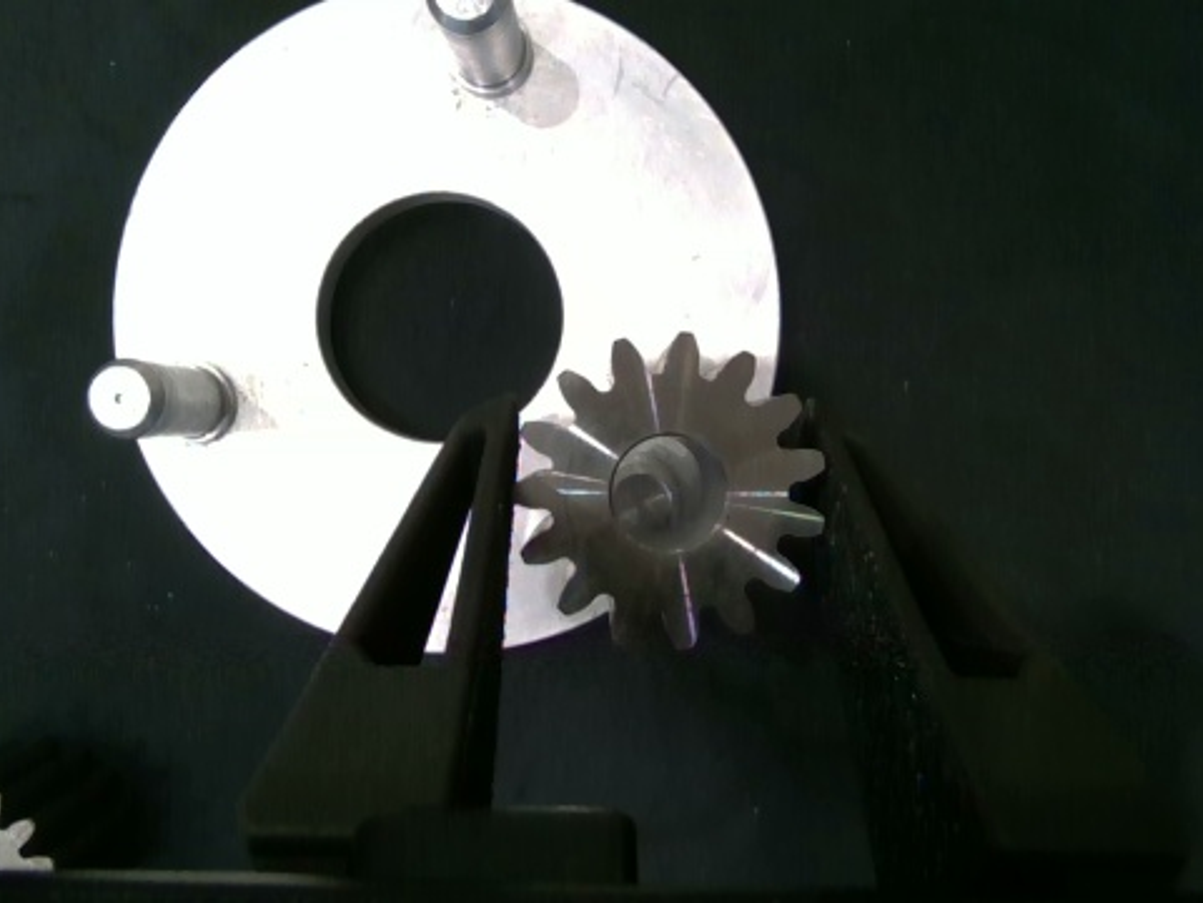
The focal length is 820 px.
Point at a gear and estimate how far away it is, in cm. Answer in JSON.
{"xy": [670, 477], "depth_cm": 10.9}
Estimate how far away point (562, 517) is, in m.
0.11
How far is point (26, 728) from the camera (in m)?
0.18
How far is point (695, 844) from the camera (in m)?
0.17
